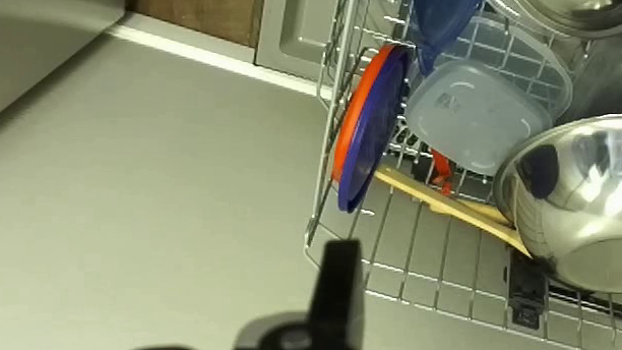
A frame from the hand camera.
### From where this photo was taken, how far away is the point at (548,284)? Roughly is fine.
Maybe 87 centimetres.

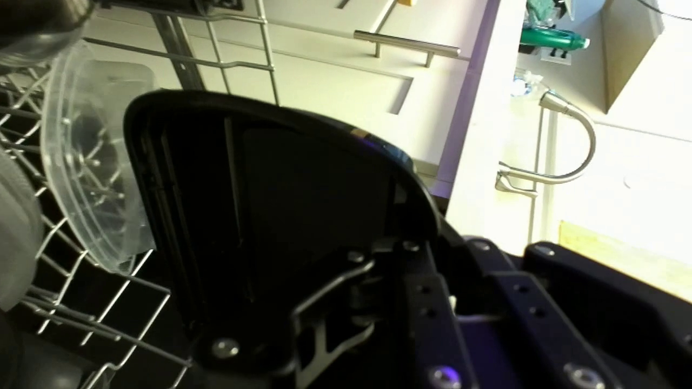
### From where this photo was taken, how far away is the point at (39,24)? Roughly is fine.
Maybe 20 centimetres.

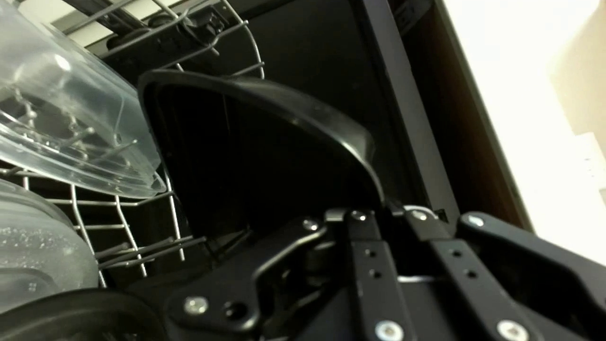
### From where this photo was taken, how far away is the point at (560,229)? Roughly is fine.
Maybe 21 centimetres.

